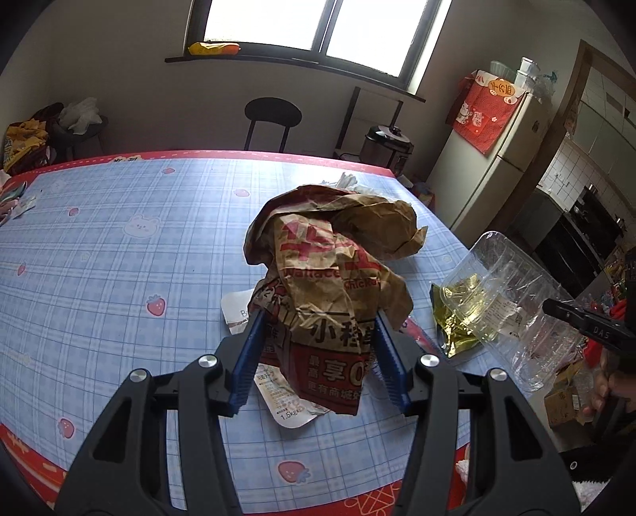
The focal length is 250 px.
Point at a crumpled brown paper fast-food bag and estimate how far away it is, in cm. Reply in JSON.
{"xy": [329, 258], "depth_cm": 11.4}
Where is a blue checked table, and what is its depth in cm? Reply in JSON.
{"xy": [119, 246], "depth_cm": 27.4}
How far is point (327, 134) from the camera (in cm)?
139.2
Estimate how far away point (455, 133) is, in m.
1.406
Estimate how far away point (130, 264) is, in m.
0.263
